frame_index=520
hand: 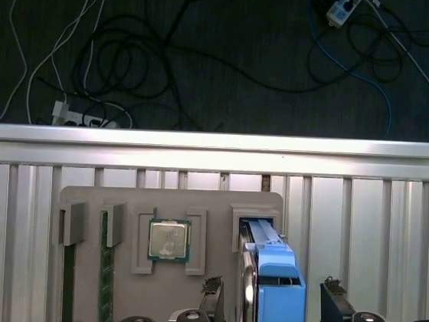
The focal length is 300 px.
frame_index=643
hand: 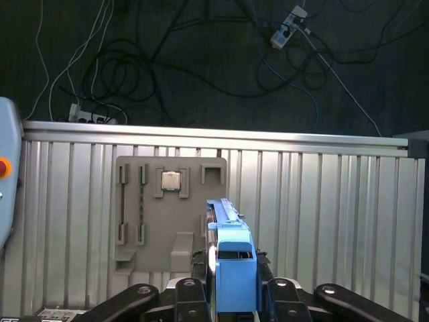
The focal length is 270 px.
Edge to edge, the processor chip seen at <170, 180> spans 3.4 cm.
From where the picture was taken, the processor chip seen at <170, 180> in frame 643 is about 48.4 cm away.
